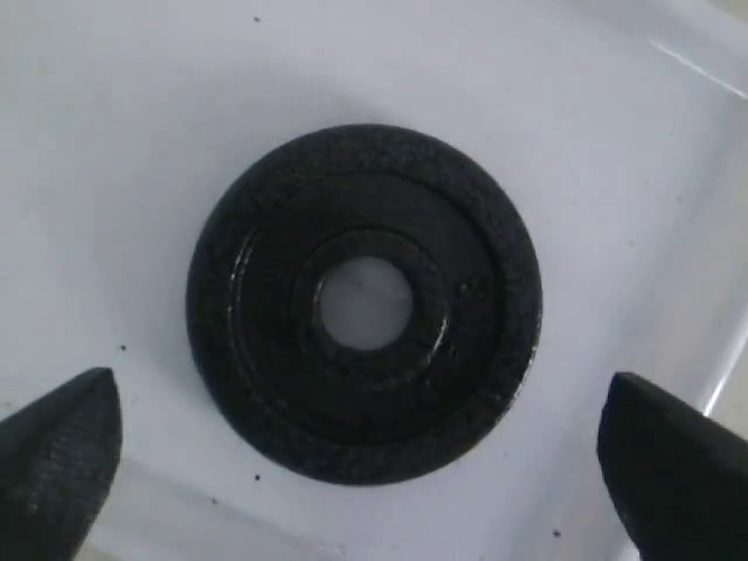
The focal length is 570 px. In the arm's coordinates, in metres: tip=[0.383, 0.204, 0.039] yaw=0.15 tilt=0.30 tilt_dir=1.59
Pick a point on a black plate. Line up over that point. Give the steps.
Black plate: pixel (364, 302)
Going straight down, the gripper lands at: (362, 368)
Error right in the picture: about 0.000 m
Error up in the picture: about 0.016 m
Picture right, in the arm's axes = (cos(yaw), sin(yaw)) = (cos(0.15), sin(0.15)) = (0.989, 0.149)
Picture up, in the arm's axes = (-sin(yaw), cos(yaw)) = (-0.149, 0.989)
Move = error right * picture right + error up * picture up = 0.000 * (0.989, 0.149) + 0.016 * (-0.149, 0.989) = (-0.002, 0.016) m
Goal = tip + move = (0.383, 0.204) + (-0.002, 0.016) = (0.381, 0.220) m
Distance to move = sqrt((-0.002)^2 + 0.016^2) = 0.016 m
Lined up to begin with (within 0.02 m)? 0.016 < 0.02, so yes
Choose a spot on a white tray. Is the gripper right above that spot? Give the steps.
White tray: pixel (140, 105)
Going straight down, the gripper lands at: (362, 368)
Error right in the picture: about -0.061 m
Error up in the picture: about 0.069 m
Picture right, in the arm's axes = (cos(yaw), sin(yaw)) = (cos(0.15), sin(0.15)) = (0.989, 0.149)
Picture up, in the arm's axes = (-sin(yaw), cos(yaw)) = (-0.149, 0.989)
Move = error right * picture right + error up * picture up = -0.061 * (0.989, 0.149) + 0.069 * (-0.149, 0.989) = (-0.071, 0.059) m
Goal = tip + move = (0.383, 0.204) + (-0.071, 0.059) = (0.312, 0.263) m
Distance to move = sqrt((-0.071)^2 + 0.059^2) = 0.092 m
Lined up (within 0.02 m)? 0.092 >= 0.02, so no
